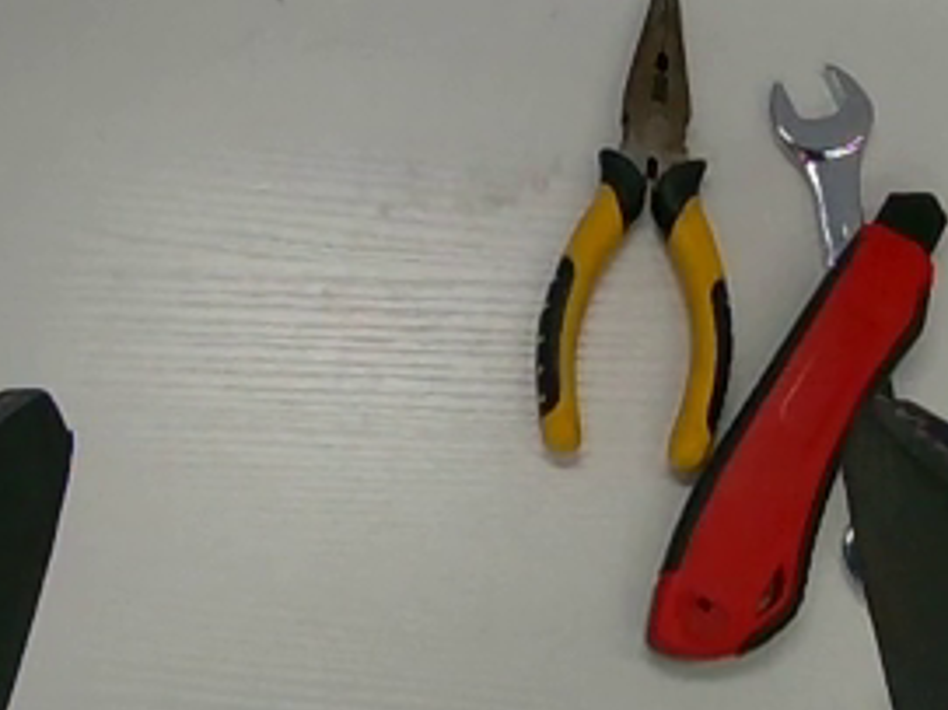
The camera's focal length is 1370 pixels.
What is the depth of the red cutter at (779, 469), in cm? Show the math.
Actual size ≈ 15.2 cm
Opposite edges: (696, 659), (901, 195)
Apparent size = √((901 - 696)² + (659 - 195)²) = 507 px
Distance = focal length · actual size / apparent size = 1370 · 15.2 / 507 = 41.1 cm
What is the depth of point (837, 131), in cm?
43.5
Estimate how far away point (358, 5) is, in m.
0.451
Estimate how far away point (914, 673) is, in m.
0.128
